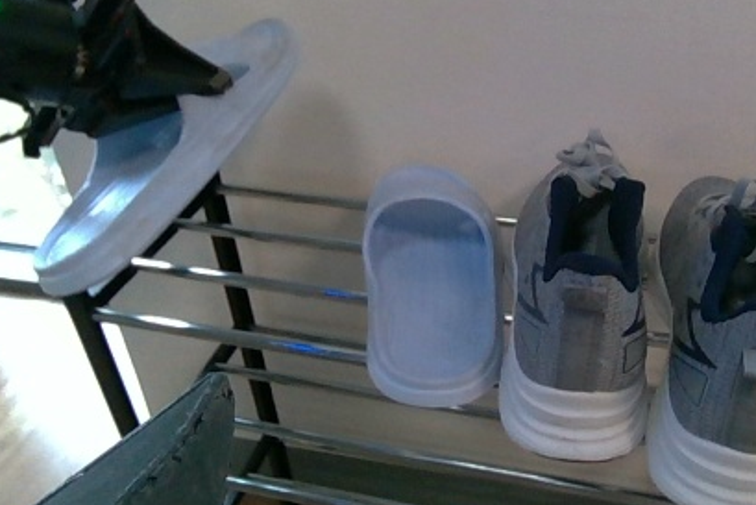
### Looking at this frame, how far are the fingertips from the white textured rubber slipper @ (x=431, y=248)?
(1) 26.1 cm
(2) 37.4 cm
2

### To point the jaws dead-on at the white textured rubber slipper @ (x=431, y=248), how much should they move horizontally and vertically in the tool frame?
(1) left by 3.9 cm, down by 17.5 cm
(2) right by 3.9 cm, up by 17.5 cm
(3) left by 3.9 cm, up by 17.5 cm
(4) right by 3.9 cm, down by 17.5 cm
1

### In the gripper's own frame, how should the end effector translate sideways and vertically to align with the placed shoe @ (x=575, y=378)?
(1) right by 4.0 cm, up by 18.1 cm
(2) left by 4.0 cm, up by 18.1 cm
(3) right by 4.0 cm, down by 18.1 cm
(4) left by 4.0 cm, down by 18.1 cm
3

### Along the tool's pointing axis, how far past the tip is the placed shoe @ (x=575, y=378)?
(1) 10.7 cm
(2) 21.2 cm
2

